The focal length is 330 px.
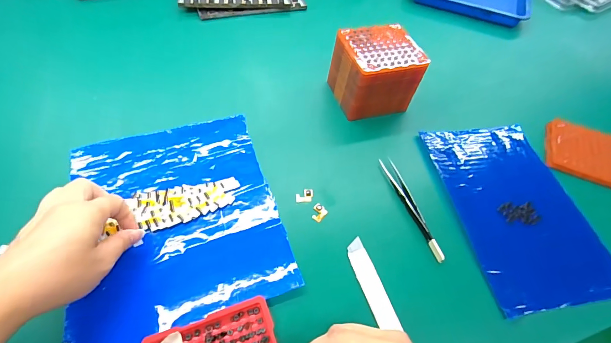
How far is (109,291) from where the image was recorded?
0.291m

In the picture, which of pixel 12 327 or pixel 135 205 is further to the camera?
pixel 135 205

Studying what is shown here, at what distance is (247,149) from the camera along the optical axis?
15.49 inches

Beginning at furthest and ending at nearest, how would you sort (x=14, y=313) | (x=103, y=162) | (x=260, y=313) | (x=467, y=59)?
1. (x=467, y=59)
2. (x=103, y=162)
3. (x=260, y=313)
4. (x=14, y=313)

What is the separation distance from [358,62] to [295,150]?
0.407 ft

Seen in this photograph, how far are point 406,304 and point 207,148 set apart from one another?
0.874 ft

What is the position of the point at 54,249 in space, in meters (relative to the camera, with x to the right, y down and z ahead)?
(-0.169, 0.053, 0.225)

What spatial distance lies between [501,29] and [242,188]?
0.552 m

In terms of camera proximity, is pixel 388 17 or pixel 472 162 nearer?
pixel 472 162

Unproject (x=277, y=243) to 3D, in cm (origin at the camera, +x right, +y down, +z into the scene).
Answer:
(-2.7, 7.1, 33.0)

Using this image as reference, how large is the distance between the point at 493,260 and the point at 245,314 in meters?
0.245

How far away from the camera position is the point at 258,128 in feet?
1.350

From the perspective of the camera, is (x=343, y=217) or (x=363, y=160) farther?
(x=363, y=160)

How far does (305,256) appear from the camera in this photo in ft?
1.051

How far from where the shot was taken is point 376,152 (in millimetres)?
409

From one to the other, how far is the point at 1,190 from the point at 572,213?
0.598 m

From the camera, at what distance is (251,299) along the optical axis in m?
0.291

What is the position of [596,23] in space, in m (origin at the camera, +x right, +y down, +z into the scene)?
(0.562, -0.285, 0.645)

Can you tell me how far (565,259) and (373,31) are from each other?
32.9 cm

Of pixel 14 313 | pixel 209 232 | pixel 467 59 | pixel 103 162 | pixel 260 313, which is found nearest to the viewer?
pixel 14 313

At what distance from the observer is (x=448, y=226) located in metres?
0.352

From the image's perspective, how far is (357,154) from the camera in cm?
40.7

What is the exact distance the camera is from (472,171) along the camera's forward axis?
0.399 metres
